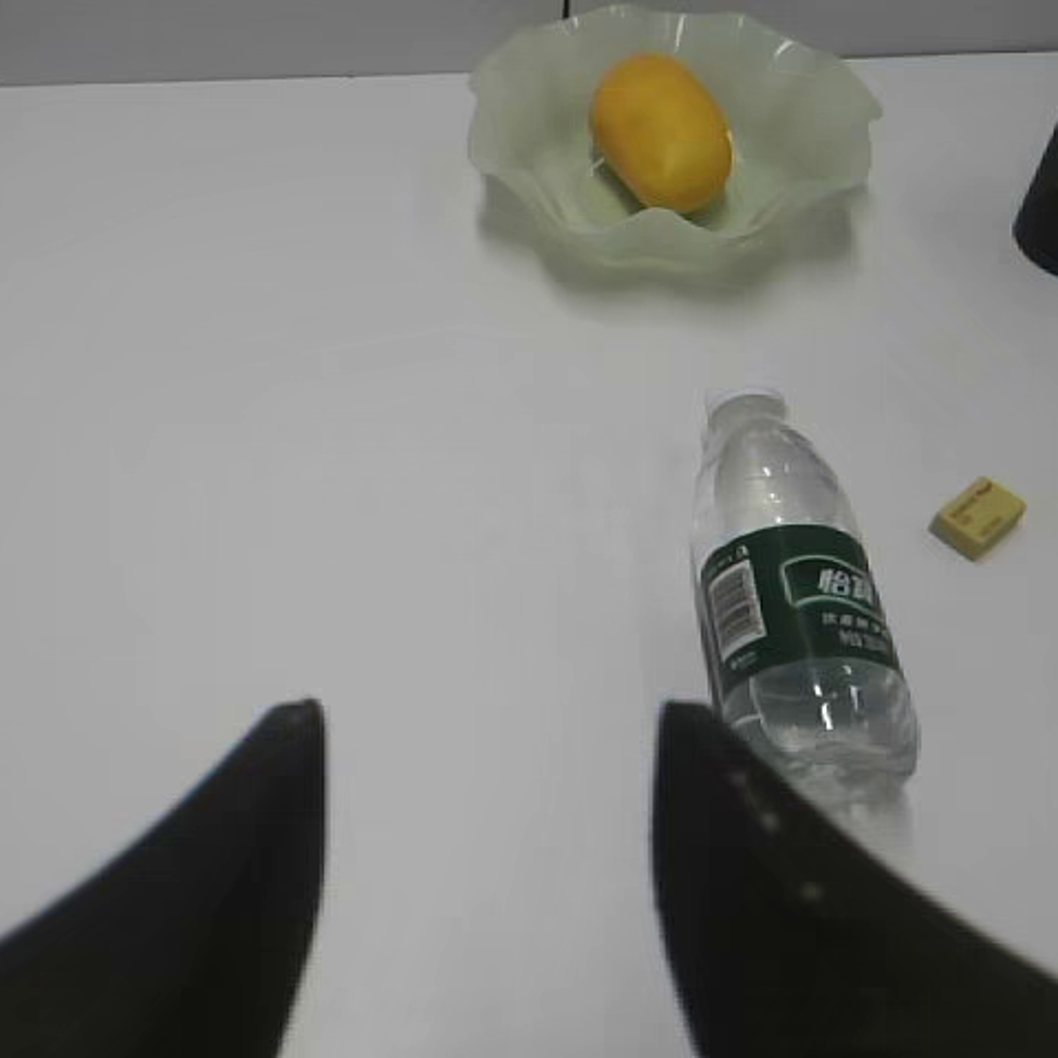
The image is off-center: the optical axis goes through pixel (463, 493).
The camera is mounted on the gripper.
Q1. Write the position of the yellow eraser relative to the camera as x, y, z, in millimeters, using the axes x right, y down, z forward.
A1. 209, 8, 439

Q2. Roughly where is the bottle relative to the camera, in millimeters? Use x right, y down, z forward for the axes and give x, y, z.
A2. 109, 61, 343

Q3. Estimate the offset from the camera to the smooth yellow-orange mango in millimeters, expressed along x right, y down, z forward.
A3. 101, -182, 554

